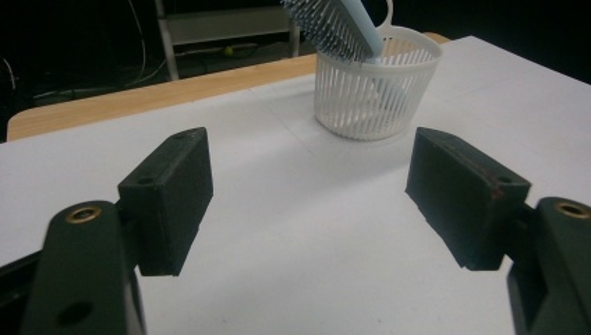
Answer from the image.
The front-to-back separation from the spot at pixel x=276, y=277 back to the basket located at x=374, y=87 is 74 millimetres.
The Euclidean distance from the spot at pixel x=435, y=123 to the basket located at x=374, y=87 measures 144 millimetres.
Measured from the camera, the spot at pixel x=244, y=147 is 328 millimetres away.
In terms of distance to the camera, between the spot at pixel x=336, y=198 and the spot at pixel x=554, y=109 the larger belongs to the spot at pixel x=554, y=109.
